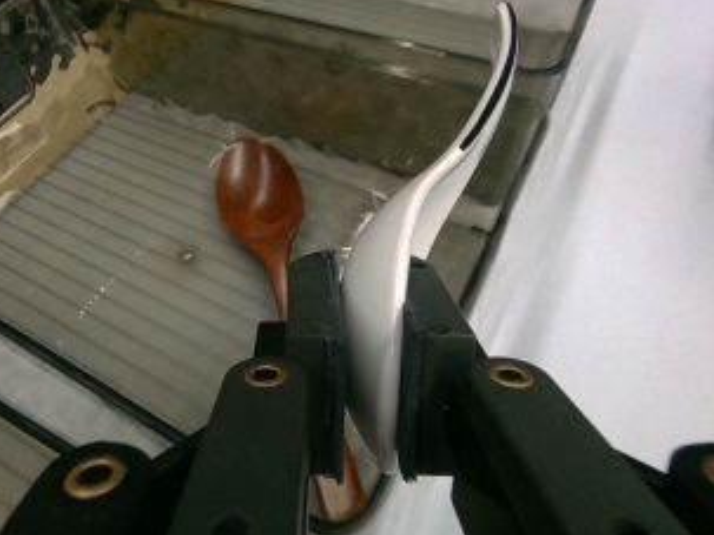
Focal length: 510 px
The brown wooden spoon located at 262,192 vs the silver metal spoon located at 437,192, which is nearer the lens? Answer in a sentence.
Comparing the brown wooden spoon located at 262,192 and the silver metal spoon located at 437,192, the smaller distance from the camera belongs to the silver metal spoon.
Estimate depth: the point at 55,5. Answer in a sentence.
The range from the camera to the point at 55,5 is 0.255 meters.
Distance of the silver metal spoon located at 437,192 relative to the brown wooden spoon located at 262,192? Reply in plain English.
Straight-line distance, the brown wooden spoon located at 262,192 to the silver metal spoon located at 437,192: 0.137 meters.
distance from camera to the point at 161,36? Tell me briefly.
The depth of the point at 161,36 is 0.245 meters.
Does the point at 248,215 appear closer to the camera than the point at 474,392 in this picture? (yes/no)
No
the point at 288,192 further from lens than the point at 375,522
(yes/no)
Yes
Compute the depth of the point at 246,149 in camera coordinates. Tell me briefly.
The point at 246,149 sits 0.244 meters from the camera.
